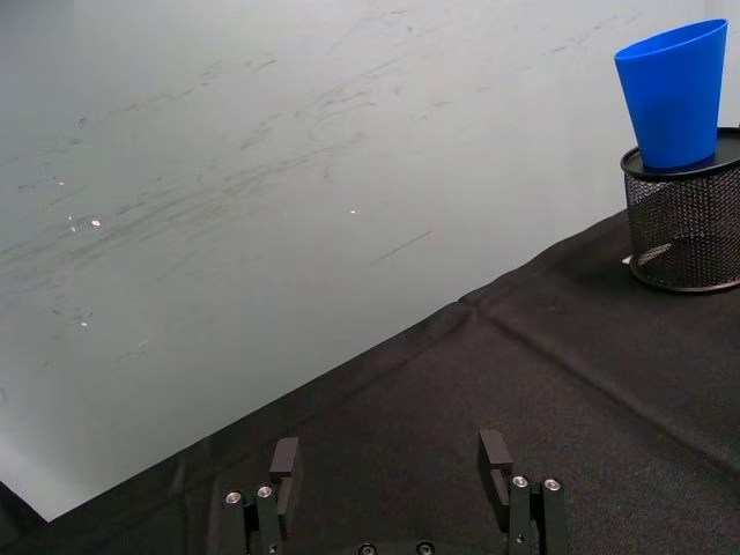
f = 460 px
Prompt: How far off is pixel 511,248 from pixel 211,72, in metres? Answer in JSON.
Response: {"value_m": 0.559}

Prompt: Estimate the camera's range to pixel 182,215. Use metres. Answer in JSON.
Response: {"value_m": 0.611}

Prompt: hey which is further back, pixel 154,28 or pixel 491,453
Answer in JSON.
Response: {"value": "pixel 154,28"}

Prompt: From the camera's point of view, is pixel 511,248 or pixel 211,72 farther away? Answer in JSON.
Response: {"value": "pixel 511,248"}

